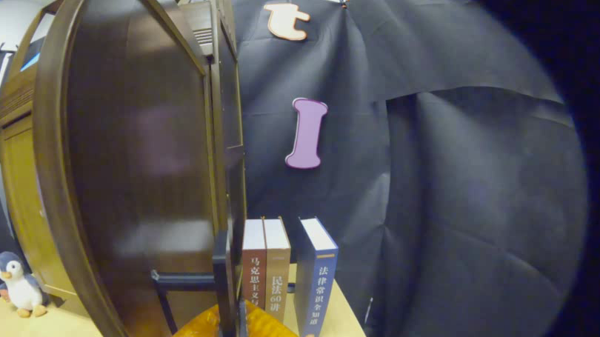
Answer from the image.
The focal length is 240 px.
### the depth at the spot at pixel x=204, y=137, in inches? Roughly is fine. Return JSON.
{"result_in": 11}

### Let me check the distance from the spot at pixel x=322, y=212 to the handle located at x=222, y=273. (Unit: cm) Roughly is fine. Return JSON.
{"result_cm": 87}

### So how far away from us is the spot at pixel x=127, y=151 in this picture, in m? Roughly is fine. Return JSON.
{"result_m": 0.10}

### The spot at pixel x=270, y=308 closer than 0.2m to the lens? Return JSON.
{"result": false}

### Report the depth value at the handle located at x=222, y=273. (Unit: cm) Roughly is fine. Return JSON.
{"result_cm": 10}

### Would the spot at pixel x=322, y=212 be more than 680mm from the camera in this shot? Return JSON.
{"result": true}

